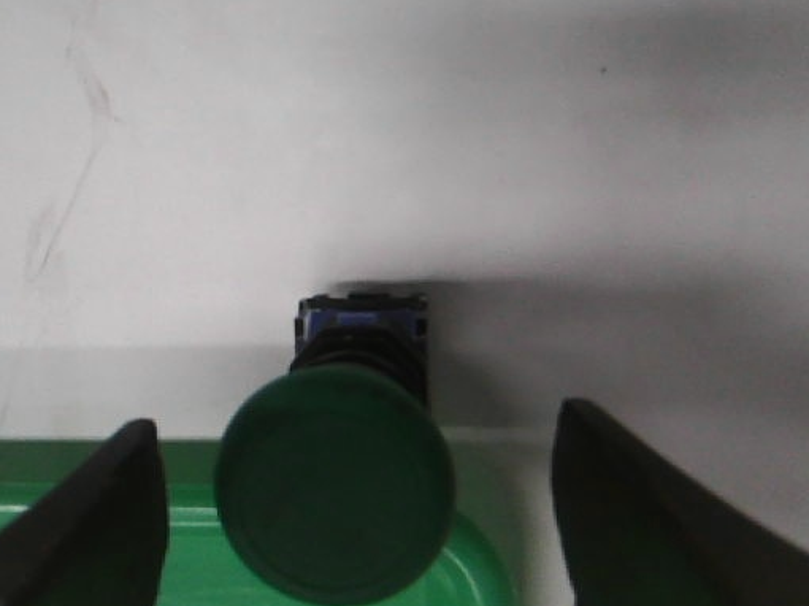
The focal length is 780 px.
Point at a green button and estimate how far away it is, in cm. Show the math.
Location: (335, 473)
Opposite edges: (334, 365), (334, 605)
Size in the image = 605 - 365 = 240 px
Physical size ~ 3.8 cm
Distance from the camera = focal length * physical size / size in the image = 780 * 3.8 / 240 = 12.3 cm
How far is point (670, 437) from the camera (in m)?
0.194
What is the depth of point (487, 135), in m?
0.188
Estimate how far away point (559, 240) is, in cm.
19.0
